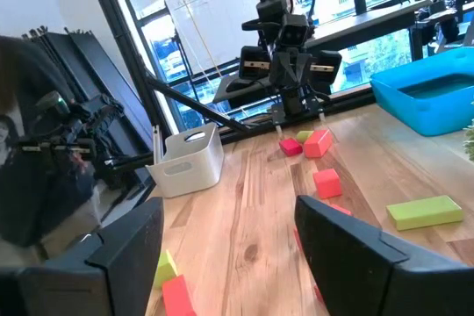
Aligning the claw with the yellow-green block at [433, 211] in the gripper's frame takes 22.9 centimeters right and 10.2 centimeters down.
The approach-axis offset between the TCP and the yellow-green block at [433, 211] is 16.5 centimeters.
